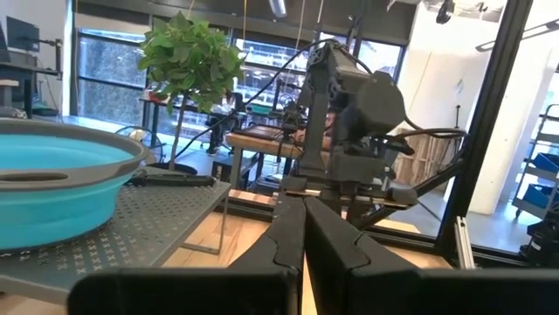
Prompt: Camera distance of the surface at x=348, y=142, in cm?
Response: Looks like 39.6 cm.

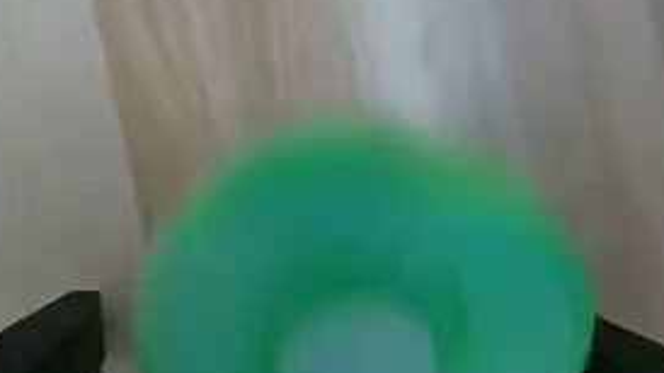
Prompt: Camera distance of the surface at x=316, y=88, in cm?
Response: Looks like 11.1 cm.

